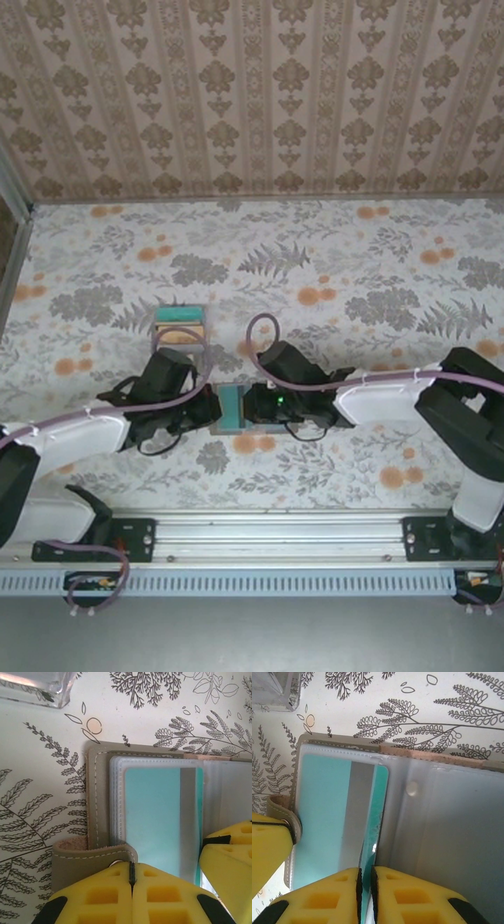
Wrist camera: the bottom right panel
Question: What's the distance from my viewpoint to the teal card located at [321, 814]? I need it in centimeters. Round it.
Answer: 11 cm.

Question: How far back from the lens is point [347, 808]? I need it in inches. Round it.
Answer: 4 in.

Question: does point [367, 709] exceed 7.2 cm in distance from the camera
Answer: Yes.

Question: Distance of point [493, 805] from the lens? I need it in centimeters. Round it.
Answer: 7 cm.

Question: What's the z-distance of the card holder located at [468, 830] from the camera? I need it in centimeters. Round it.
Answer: 7 cm.

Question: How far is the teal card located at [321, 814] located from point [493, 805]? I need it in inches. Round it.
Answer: 3 in.

